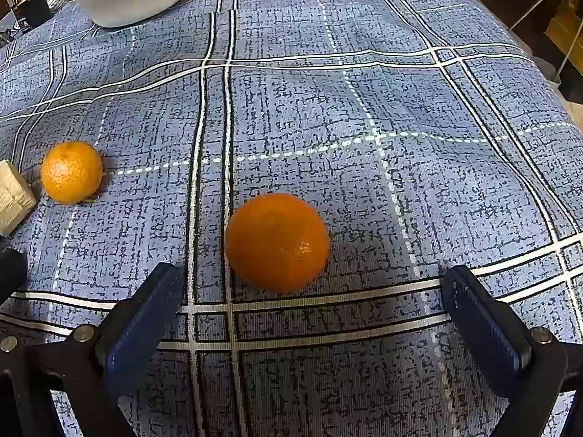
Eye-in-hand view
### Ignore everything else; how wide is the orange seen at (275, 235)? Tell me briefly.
Just about 0.034 m.

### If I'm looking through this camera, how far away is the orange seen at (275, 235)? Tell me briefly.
I'd say 0.095 m.

